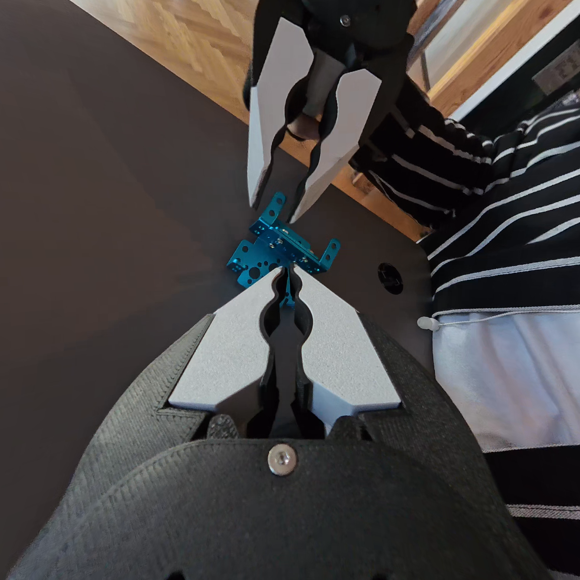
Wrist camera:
Would you say the surface at x=566, y=269 or the surface at x=37, y=434 is farther from the camera? -> The surface at x=566, y=269
Which one is more distant from the lens: the surface at x=445, y=36 or the surface at x=297, y=154? -> The surface at x=445, y=36
For this image, determine the depth of the surface at x=21, y=521. Round it. Don't use digits. -> Nine centimetres
I want to know how far the surface at x=530, y=372 is from the camera. Round it. Don't use digits. -> Seventeen centimetres
Tell me how far into the scene the surface at x=132, y=414 sits, measured from the camera. Round it. Don't use digits. -> Six centimetres
